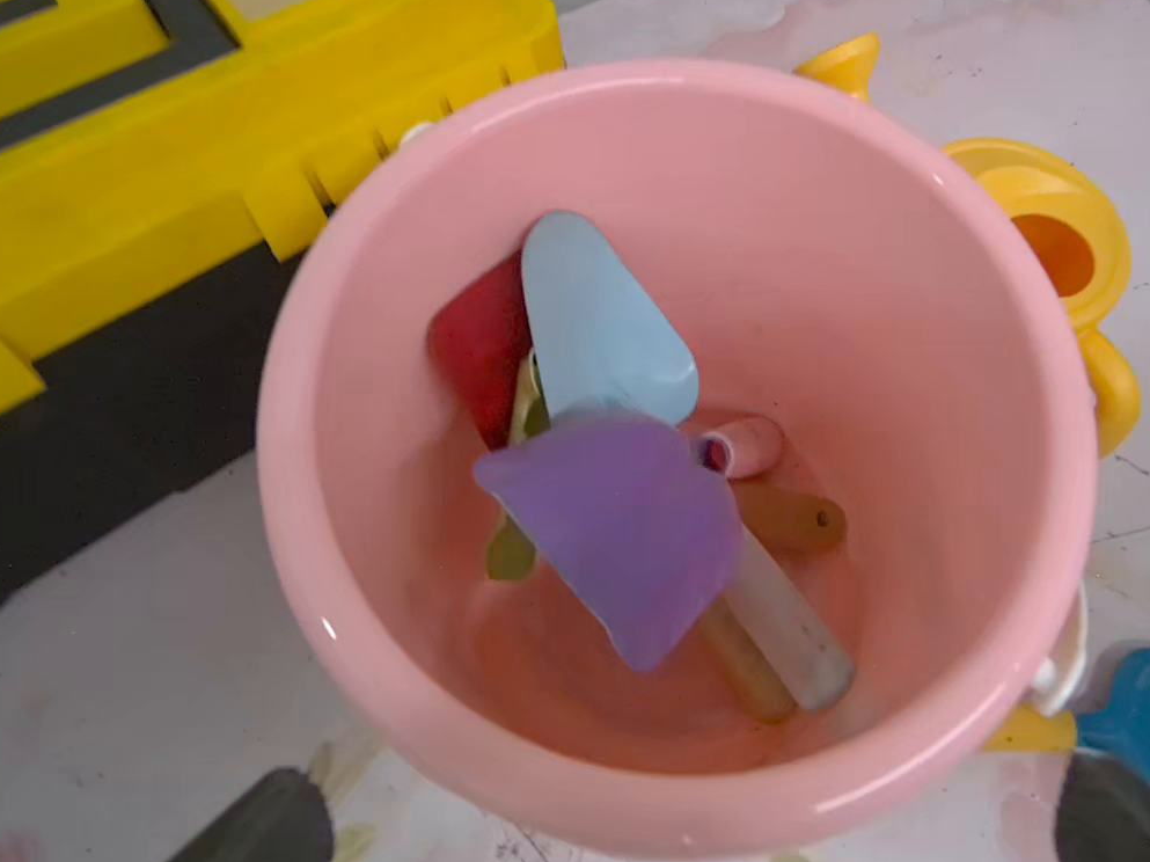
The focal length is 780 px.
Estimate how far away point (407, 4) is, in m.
0.276
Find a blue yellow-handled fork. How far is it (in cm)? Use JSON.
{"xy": [1142, 729], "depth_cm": 33.1}
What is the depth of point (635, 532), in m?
0.215
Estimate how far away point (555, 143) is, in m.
0.263
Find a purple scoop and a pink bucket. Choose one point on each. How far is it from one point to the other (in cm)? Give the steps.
Purple scoop: at (609, 492), depth ≈ 21.9 cm
Pink bucket: at (849, 285), depth ≈ 29.2 cm
Offset across the image ≈ 10.3 cm
Depth offset = 29.2 - 21.9 = 7.3 cm
Total distance = √(offset across the image² + depth offset²) = √(10.3² + 7.3²) = 12.6 cm
